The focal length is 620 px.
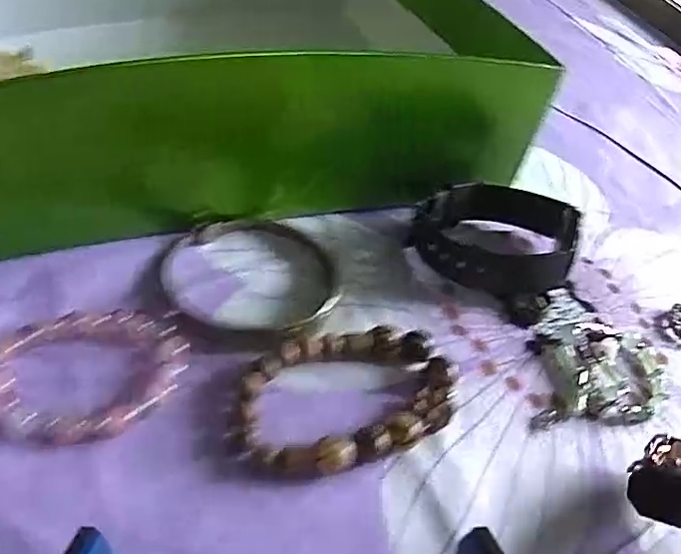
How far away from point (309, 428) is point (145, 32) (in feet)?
0.877

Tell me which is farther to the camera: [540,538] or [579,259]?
[579,259]

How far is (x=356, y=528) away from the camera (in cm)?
15.9

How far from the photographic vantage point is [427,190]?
25.6 cm

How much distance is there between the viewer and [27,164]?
17.3 centimetres

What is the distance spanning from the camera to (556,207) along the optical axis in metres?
0.248

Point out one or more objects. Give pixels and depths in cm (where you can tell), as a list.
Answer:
- open green box (181, 143): 19.4 cm
- small beaded ring (679, 321)
- silver bangle (245, 283)
- pink bead bracelet (73, 383)
- brown wooden bead bracelet (342, 403)
- black wristwatch (495, 237)

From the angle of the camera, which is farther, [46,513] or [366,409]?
[366,409]

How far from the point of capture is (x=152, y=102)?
17.7cm

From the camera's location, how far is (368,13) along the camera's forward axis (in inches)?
14.40

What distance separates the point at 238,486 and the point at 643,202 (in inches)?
10.98

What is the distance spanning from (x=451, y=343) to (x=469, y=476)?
5.1cm

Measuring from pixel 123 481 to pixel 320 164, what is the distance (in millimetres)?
131

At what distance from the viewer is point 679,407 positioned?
21.9 centimetres

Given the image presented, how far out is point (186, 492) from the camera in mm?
155

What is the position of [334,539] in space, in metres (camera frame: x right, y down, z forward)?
(-0.001, 0.071, 0.156)

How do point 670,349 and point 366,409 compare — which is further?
point 670,349

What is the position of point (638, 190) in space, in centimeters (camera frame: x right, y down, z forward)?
(17.5, -5.6, 33.0)
